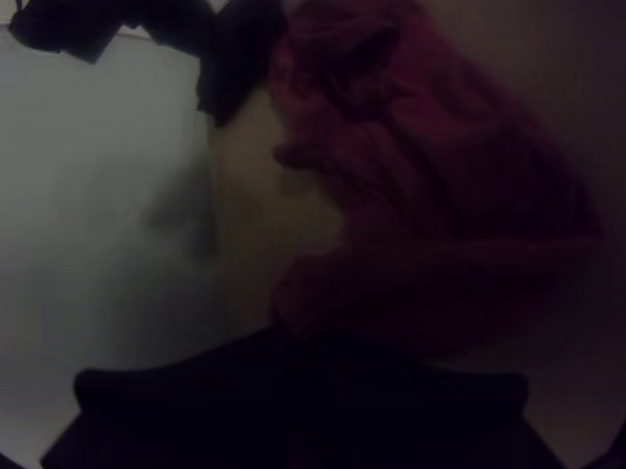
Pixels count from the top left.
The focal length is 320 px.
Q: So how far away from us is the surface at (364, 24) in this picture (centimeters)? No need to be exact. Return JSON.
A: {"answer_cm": 24}
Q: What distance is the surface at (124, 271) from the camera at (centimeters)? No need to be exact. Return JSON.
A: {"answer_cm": 50}
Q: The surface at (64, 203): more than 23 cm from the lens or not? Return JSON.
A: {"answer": true}
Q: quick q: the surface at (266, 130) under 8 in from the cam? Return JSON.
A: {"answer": false}
